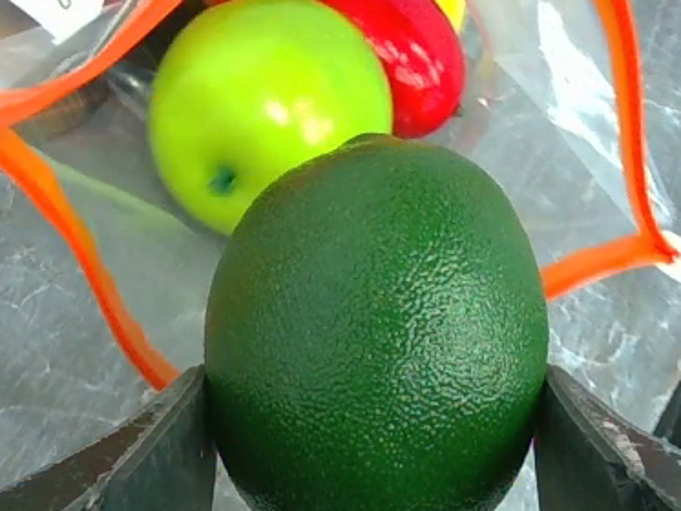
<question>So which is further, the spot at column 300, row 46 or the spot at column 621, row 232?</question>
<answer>the spot at column 621, row 232</answer>
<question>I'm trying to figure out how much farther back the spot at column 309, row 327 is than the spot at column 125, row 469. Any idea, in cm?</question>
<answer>2.1 centimetres</answer>
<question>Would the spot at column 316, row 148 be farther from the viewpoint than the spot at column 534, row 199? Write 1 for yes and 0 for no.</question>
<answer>0</answer>
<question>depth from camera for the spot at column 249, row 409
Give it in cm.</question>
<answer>11.9 centimetres</answer>
